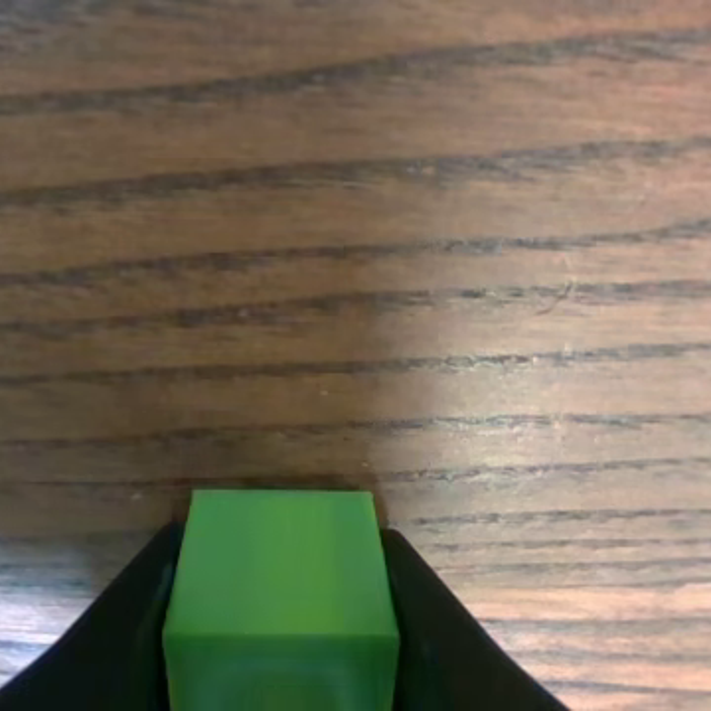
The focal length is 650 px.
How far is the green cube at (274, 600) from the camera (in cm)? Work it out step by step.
Actual size ≈ 2.6 cm
Edges: (172, 600), (390, 600)
Size in pixels = 390 − 172 = 218 px
Distance from the camera = focal length × actual size / size in pixels = 650 × 2.6 / 218 = 7.8 cm
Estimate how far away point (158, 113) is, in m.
0.077
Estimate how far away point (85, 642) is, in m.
0.065
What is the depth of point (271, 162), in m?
0.079
